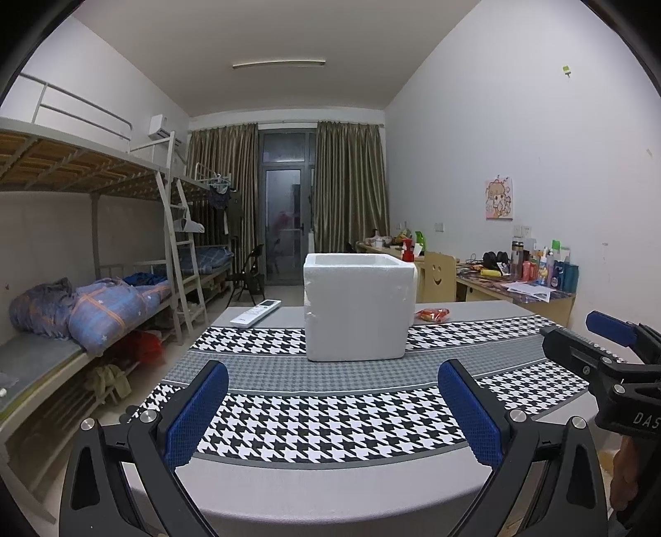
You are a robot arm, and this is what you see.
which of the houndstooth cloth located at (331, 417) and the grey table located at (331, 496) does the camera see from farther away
the houndstooth cloth

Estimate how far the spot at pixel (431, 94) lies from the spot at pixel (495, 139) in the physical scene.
roughly 49.9 in

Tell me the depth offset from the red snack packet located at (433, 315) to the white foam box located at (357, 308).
roughly -7.5 in

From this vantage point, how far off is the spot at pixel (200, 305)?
roughly 82.2 in

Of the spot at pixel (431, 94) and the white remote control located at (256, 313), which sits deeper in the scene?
the spot at pixel (431, 94)

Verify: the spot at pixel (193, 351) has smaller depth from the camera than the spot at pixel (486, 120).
yes

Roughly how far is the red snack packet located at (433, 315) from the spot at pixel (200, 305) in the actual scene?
roughly 82.0 in

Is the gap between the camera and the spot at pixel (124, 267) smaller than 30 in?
no

